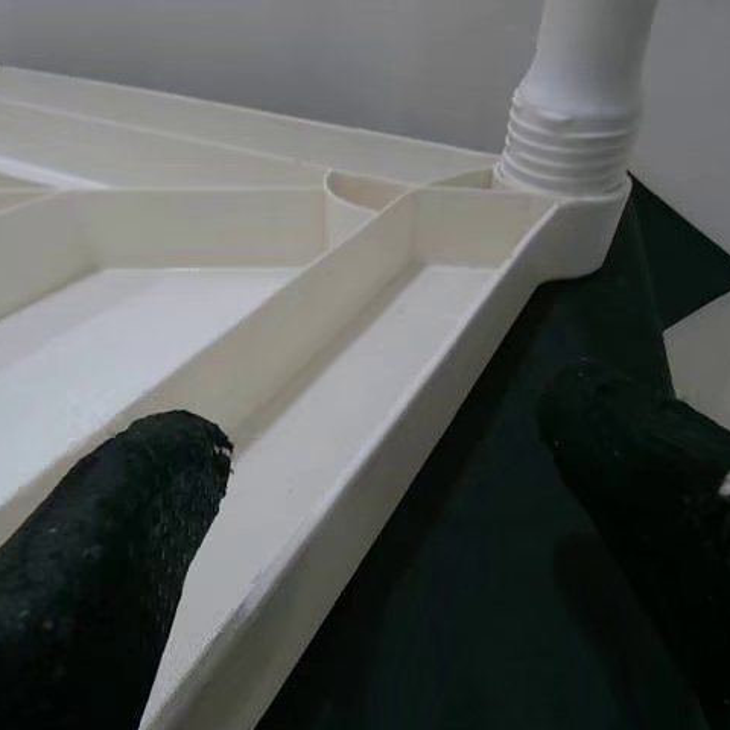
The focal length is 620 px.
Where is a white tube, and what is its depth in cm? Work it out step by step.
Location: (574, 122)
Edge pixels: (524, 79), (641, 107)
Size in the image = sqrt((641 - 524)^2 + (107 - 79)^2) = 120 px
Actual size ≈ 4.5 cm
Depth = focal length * actual size / size in the image = 620 * 4.5 / 120 = 23.2 cm
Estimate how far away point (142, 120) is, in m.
0.345
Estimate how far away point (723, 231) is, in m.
0.402
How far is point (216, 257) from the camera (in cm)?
25.1
